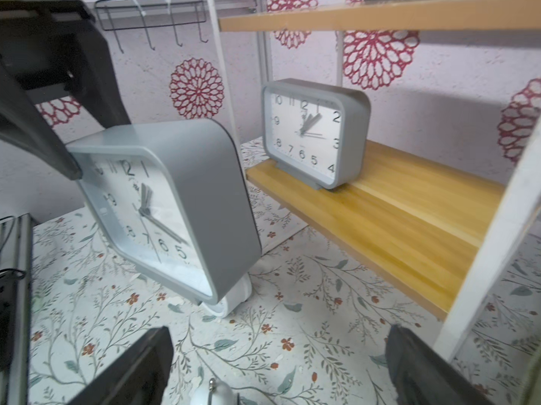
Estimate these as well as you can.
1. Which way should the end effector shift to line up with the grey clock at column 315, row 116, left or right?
right
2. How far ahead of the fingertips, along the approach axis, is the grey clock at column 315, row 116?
about 232 millimetres
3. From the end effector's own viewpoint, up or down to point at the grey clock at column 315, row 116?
up
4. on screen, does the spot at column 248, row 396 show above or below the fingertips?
below
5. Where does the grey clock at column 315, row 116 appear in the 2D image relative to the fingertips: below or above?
above
